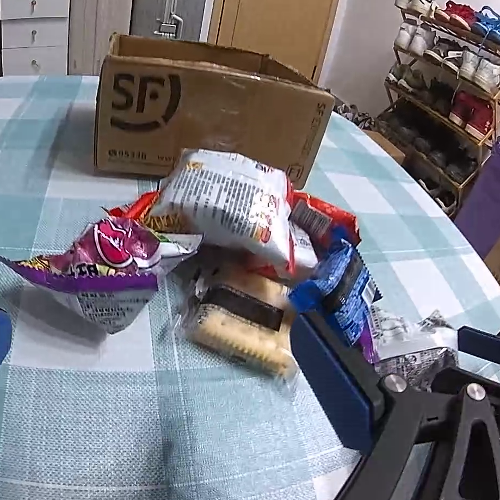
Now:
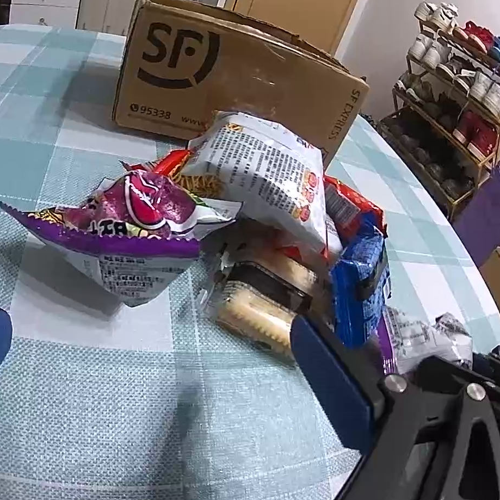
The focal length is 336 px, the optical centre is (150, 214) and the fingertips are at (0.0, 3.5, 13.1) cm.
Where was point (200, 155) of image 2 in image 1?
[165, 196]
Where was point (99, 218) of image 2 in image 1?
[75, 262]
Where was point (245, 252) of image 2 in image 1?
[218, 276]
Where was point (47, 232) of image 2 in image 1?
[35, 277]
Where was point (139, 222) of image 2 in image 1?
[109, 262]
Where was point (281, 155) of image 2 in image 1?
[239, 185]
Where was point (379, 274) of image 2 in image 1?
[351, 283]
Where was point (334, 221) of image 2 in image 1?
[308, 234]
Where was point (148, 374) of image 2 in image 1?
[132, 391]
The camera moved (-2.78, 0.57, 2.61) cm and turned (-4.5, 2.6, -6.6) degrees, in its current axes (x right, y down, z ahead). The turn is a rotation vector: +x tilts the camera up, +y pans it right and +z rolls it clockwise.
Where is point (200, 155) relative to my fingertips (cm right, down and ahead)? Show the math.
Match in image 1: (165, 196)
Lens distortion: small
With the camera's turn undone = (165, 196) rotated by (4.5, -2.6, 6.6) degrees = (153, 170)
Disparity in x = 153 − 200 = -47 px
Pixels from centre = 153 − 150 = 3 px
Depth = (focal length × move right − pixels from centre × move ahead) ÷ disparity = (336 × (-2.78) − 3 × 2.61) ÷ (-47) = (-934.08 − 7.83) ÷ (-47) = -941.91 ÷ (-47) = 20.0 cm
Right of the camera = (x − centre x) × depth ÷ focal length = (200 − 150) × 20.0 ÷ 336 = 3.0 cm
Down from the camera = (y − centre y) × depth ÷ focal length = (155 − 214) × 20.0 ÷ 336 = -3.5 cm
Offset = (right, down, depth) − fingertips = (3.0, -3.5, 20.0) − (0.0, 3.5, 13.1) = (3.0, -7.0, 6.9) cm
Would the fingertips close on that exact spot? no
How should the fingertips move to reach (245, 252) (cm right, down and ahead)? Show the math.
Match in image 1: (218, 276)
Lens distortion: small
With the camera's turn undone = (218, 276) rotated by (4.5, -2.6, 6.6) degrees = (196, 255)
Disparity in x = 196 − 245 = -49 px
Pixels from centre = 196 − 150 = 46 px
Depth = (focal length × move right − pixels from centre × move ahead) ÷ disparity = (336 × (-2.78) − 46 × 2.61) ÷ (-49) = (-934.08 − 120.06) ÷ (-49) = -1054.14 ÷ (-49) = 21.5 cm
Right of the camera ≈ 6.3 cm
Down from the camera ≈ 2.5 cm
Offset = (right, down, depth) − fingertips = (6.3, 2.5, 21.5) − (0.0, 3.5, 13.1) = (6.3, -1.0, 8.4) cm
Would the fingertips close on that exact spot? no
